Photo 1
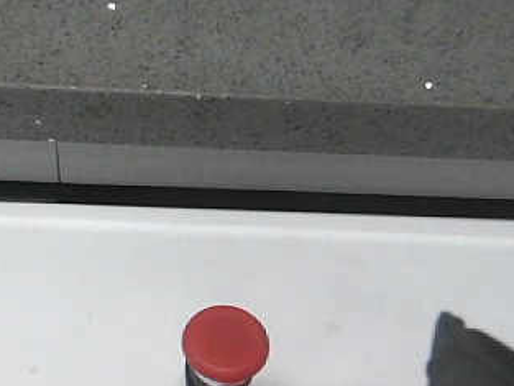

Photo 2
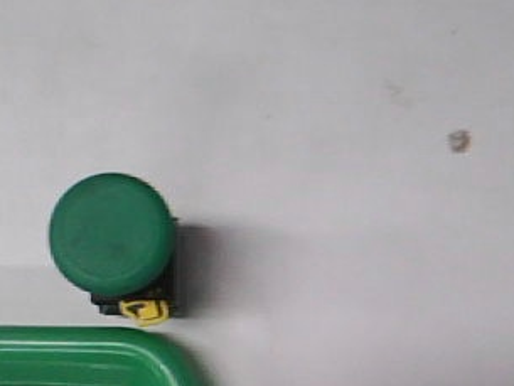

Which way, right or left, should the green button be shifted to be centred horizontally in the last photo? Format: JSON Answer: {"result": "right"}
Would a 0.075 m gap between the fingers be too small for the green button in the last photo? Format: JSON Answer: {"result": false}
